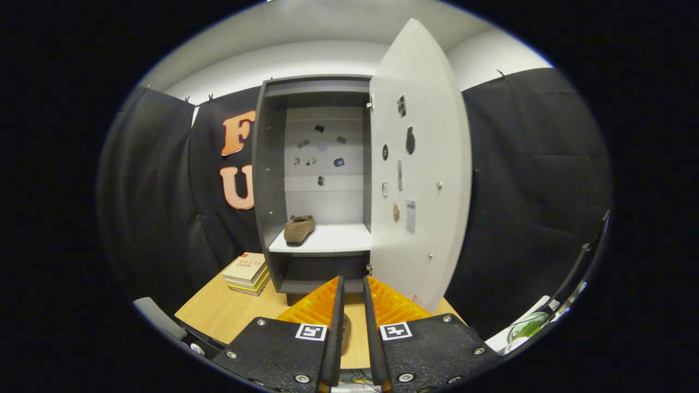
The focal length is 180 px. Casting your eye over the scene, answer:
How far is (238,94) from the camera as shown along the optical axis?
0.763 m

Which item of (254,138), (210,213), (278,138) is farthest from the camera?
(210,213)

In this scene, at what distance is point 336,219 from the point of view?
0.796 meters

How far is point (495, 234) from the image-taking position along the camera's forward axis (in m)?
0.770

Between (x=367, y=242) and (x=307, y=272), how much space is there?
11.23 inches

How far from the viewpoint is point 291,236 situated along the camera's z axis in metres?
0.500

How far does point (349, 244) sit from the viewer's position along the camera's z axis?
53.8cm

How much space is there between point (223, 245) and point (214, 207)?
0.300 m

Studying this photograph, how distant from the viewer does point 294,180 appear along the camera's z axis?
0.743m

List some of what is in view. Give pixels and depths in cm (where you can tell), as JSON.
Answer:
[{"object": "cabinet", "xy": [314, 179], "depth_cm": 75.3}, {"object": "white shelf", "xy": [333, 239], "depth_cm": 58.0}, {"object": "wooden table", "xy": [218, 314]}]

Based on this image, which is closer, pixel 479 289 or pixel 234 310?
pixel 234 310

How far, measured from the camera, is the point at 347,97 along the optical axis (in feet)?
1.816

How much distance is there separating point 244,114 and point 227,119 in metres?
0.137

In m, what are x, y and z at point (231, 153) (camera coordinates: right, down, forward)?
(-0.727, -0.343, 0.834)

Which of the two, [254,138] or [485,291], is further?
[485,291]

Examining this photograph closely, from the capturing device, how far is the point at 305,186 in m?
0.753

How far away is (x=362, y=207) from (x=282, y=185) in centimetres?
36.6

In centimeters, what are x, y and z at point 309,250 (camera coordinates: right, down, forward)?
(-13.4, 15.8, 50.3)
